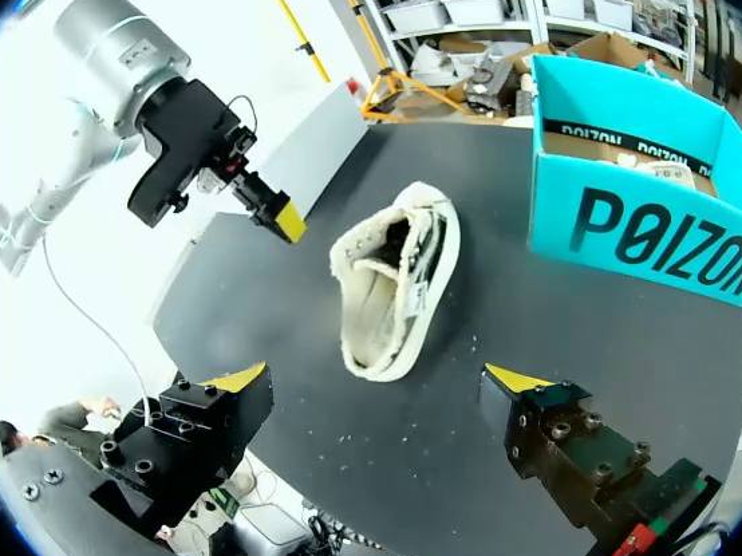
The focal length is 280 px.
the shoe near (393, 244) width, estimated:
132 millimetres
